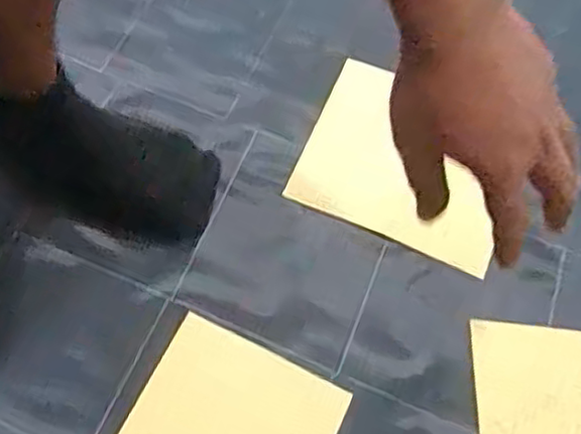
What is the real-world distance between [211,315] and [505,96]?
310 mm

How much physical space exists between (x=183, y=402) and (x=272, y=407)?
0.072 metres

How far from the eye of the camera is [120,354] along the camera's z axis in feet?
1.789

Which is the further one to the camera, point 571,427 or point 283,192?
point 283,192

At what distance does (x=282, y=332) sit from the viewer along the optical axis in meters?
0.581

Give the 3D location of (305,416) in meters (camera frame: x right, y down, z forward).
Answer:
(0.010, 0.158, 0.532)

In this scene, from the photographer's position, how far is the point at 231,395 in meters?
0.534

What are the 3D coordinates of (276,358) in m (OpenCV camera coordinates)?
(-0.013, 0.117, 0.552)

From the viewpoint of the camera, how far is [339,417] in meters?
0.535

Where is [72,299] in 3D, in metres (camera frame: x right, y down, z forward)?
(-0.194, 0.074, 0.571)

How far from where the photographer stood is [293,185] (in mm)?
647

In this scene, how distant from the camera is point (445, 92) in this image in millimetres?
353

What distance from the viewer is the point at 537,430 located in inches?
22.07

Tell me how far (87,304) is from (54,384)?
0.254ft

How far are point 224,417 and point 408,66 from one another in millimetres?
309

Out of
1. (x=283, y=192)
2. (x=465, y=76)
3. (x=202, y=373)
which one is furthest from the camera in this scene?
(x=283, y=192)

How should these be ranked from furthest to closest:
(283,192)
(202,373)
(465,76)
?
1. (283,192)
2. (202,373)
3. (465,76)

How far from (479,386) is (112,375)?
0.303 meters

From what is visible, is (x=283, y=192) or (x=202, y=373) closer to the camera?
(x=202, y=373)

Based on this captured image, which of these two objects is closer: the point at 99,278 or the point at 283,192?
the point at 99,278

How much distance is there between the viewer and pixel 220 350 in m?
0.550

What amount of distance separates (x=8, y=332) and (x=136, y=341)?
0.113 meters

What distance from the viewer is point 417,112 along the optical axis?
368mm
